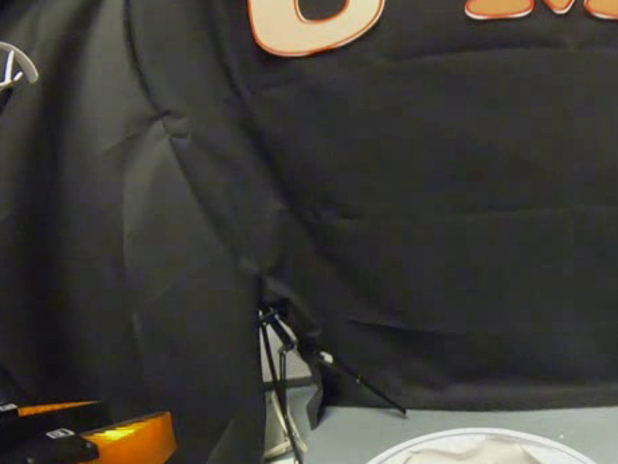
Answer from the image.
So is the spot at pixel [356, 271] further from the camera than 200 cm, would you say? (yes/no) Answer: no
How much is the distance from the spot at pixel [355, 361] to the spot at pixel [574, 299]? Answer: Best guess: 62.2 cm.
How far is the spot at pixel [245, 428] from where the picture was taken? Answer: That's 117.2 cm.
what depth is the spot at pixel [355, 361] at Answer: Maybe 114.3 cm.
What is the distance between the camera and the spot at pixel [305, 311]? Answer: Looks like 108.4 cm.
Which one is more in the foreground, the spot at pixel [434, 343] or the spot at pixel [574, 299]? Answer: The spot at pixel [574, 299], it seems.
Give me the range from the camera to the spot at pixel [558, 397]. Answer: Looks like 93.7 cm.
